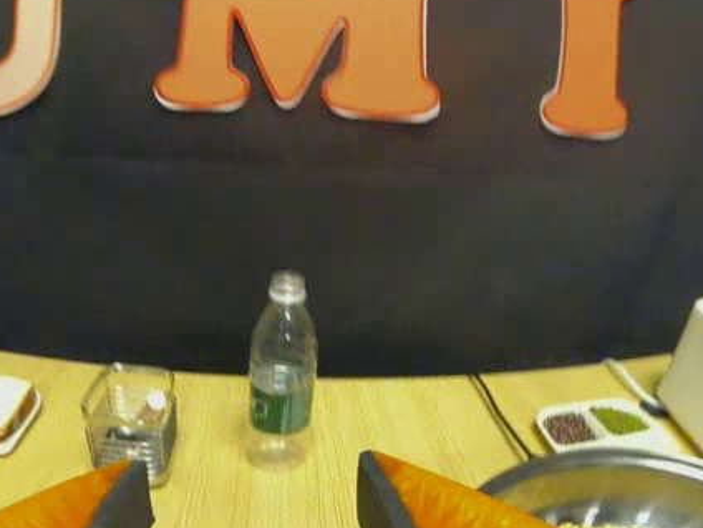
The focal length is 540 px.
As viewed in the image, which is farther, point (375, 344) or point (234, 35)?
point (375, 344)

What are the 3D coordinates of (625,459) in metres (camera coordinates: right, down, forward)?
(0.219, 0.173, 0.347)

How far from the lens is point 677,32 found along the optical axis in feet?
2.095

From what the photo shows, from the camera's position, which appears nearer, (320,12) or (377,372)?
(320,12)

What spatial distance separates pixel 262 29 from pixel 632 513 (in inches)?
27.70

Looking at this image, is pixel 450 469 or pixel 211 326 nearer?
pixel 450 469

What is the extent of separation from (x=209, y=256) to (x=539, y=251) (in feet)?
1.535

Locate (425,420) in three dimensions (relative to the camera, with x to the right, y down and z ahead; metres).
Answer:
(0.089, 0.203, 0.582)

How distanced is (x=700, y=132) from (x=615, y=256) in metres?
0.273

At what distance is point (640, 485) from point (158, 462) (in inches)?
16.40

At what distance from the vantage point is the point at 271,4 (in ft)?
1.899

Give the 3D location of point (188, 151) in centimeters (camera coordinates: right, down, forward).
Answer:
(-20.6, -16.2, 63.8)

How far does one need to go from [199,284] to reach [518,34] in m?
0.582

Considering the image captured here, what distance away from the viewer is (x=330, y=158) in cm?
65.9

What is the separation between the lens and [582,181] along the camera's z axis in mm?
709

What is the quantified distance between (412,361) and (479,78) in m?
0.462

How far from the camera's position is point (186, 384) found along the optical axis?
620 mm

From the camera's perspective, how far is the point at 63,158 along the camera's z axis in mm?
623

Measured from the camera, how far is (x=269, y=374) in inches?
17.48

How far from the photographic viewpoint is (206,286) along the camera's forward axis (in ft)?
2.323

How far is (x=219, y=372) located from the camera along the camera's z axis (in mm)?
757
